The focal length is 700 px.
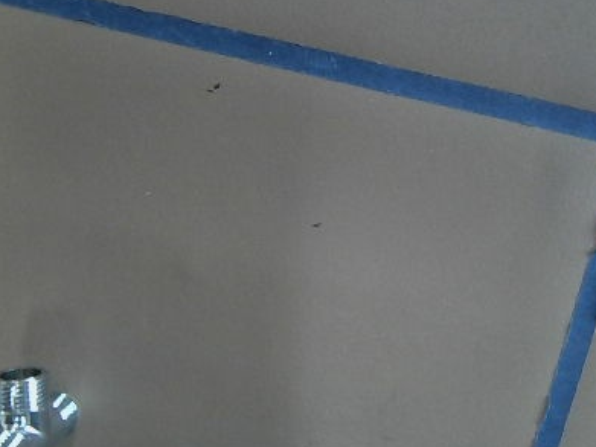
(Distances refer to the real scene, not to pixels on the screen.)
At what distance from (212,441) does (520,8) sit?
8.12 inches

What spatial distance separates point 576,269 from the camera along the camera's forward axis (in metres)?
0.265

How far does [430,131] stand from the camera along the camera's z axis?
263 millimetres

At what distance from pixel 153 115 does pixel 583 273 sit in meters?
0.175

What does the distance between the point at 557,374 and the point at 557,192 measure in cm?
7.2

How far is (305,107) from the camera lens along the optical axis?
0.871 ft

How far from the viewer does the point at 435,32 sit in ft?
0.844

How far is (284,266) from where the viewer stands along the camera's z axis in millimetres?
275

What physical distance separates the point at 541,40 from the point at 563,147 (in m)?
0.040

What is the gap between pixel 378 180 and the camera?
0.267 m

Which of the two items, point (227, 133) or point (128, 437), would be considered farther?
point (128, 437)

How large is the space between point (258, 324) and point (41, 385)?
82mm

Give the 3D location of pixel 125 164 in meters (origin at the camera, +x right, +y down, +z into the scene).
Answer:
(-0.066, -0.023, 0.275)

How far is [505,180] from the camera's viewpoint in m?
0.263

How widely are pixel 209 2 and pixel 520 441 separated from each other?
0.209 metres

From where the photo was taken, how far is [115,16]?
0.875 feet

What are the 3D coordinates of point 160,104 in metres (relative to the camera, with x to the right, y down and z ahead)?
(-0.052, -0.045, 0.270)

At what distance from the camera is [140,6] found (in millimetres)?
266

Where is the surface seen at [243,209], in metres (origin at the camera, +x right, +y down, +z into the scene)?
(-0.021, -0.005, 0.273)

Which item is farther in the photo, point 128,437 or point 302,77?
point 128,437
